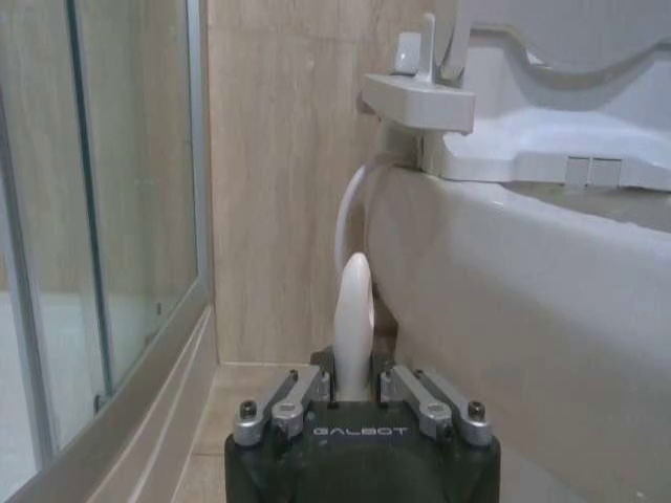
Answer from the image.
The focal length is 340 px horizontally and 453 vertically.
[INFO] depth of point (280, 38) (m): 0.744
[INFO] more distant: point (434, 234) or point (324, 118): point (324, 118)
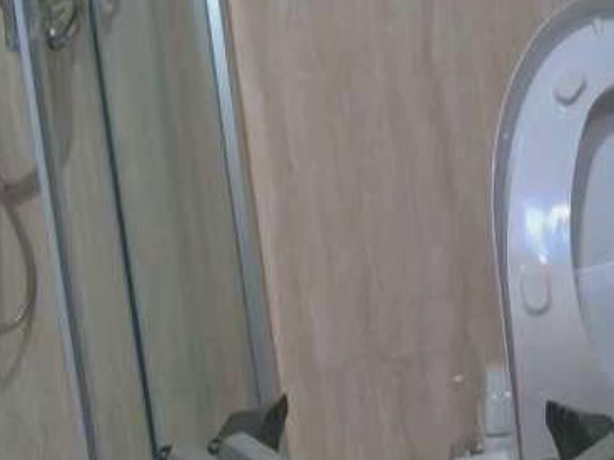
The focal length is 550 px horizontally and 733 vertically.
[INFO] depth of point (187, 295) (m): 0.897
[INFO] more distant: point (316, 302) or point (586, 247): point (316, 302)
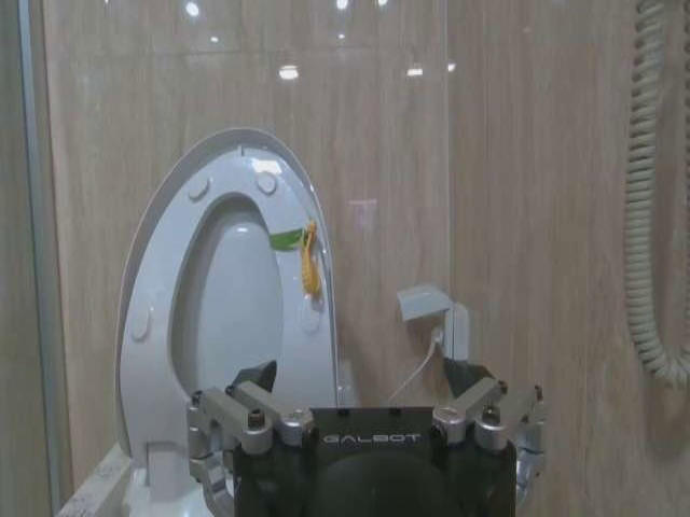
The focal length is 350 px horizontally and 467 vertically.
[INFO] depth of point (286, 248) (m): 0.618
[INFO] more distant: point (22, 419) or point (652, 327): point (22, 419)
